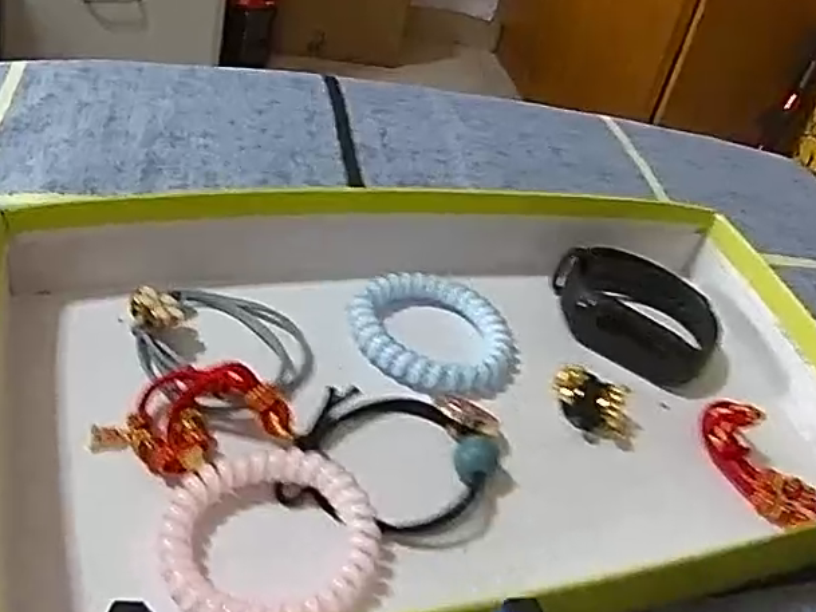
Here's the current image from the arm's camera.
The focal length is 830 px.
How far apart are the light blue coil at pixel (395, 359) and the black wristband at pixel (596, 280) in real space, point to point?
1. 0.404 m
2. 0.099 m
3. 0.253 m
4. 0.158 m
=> 2
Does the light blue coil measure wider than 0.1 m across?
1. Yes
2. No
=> 2
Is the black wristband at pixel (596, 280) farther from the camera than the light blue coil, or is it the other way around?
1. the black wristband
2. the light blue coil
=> 1
